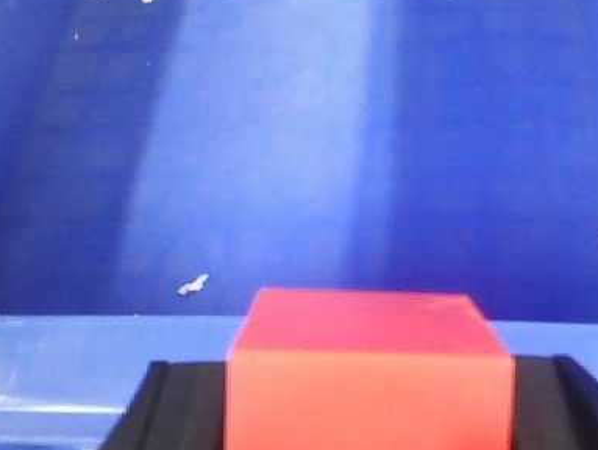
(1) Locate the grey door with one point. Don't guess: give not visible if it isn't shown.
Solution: not visible
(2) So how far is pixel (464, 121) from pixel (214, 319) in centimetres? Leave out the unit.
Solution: 27.0
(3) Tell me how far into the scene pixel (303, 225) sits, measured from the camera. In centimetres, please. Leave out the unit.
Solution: 39.0
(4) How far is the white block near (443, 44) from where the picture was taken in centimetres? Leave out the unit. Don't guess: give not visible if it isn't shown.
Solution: not visible
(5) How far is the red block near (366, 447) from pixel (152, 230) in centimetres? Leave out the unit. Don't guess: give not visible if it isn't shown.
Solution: 32.3
